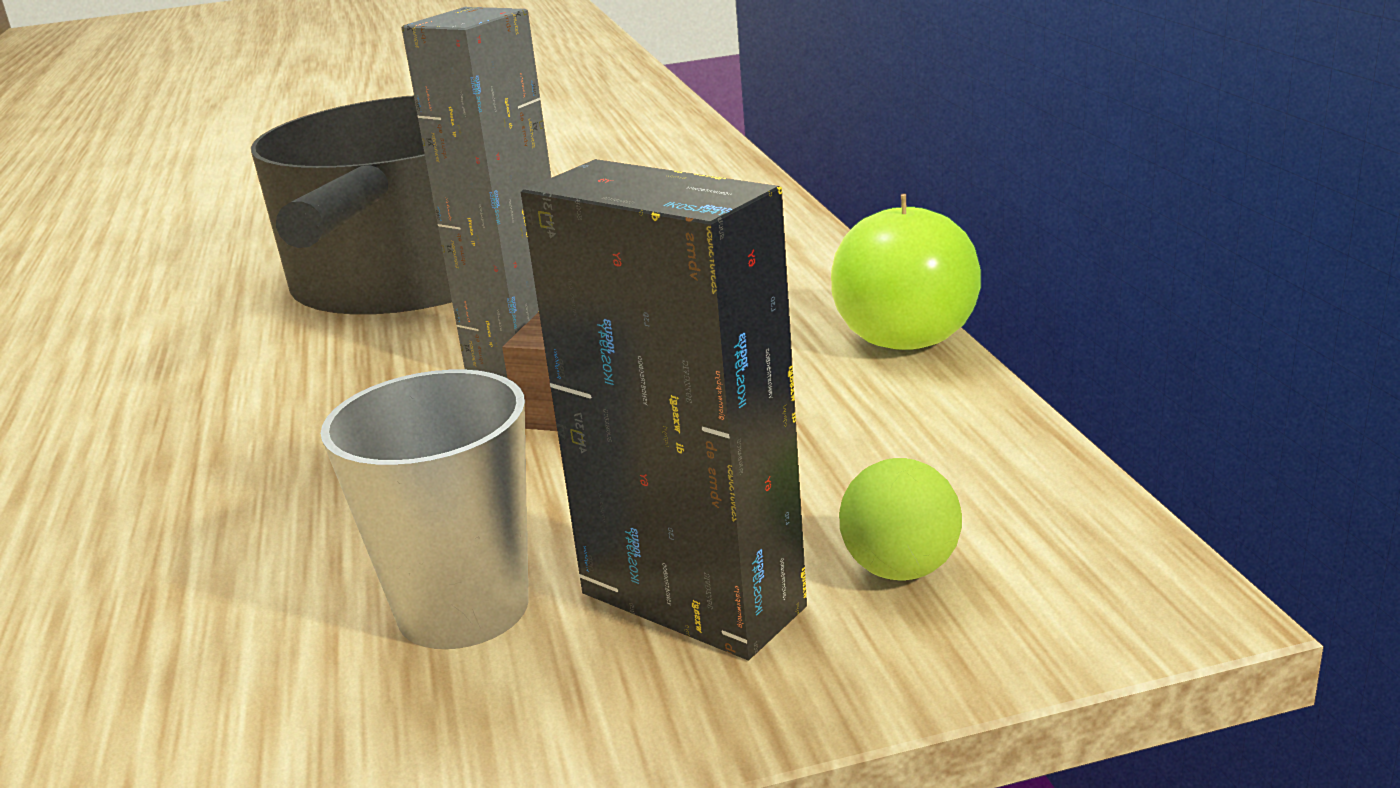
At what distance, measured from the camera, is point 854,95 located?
1.748 metres

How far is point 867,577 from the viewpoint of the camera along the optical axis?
51.4 centimetres

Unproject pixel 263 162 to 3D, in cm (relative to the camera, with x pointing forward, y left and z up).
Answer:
(79.1, 26.5, 14.0)

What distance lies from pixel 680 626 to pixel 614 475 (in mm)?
63

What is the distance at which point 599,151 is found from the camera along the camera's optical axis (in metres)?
1.091

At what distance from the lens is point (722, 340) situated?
41.6cm

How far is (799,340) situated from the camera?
0.719m

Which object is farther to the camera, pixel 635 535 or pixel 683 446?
pixel 635 535

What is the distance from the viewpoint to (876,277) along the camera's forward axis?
2.155 feet

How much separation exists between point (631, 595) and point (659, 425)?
0.084 meters

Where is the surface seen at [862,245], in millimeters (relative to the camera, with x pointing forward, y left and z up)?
(666, -83, 76)

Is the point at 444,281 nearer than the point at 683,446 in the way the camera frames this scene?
No

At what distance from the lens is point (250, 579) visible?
1.808ft

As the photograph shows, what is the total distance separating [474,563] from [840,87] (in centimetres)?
143.3

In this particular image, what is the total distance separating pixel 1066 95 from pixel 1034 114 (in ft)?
0.224

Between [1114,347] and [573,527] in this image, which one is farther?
[1114,347]

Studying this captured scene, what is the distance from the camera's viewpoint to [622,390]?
1.492 feet
